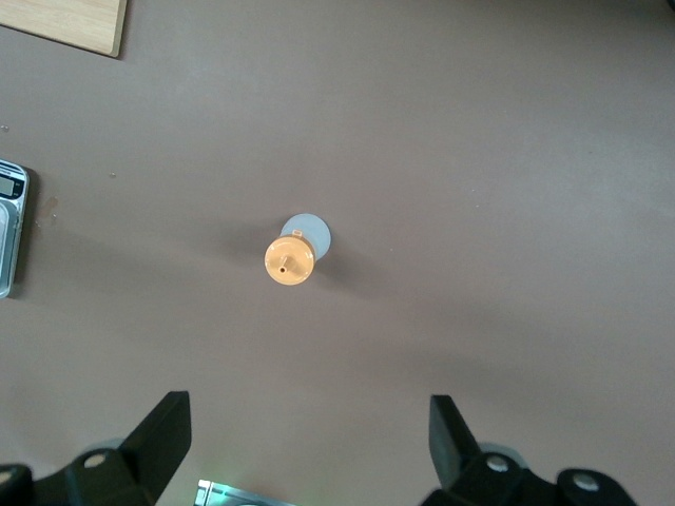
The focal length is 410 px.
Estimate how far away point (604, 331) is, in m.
0.605
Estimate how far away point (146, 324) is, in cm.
62.7
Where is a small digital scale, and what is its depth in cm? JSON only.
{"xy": [13, 176], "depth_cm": 56.7}
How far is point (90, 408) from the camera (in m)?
0.660
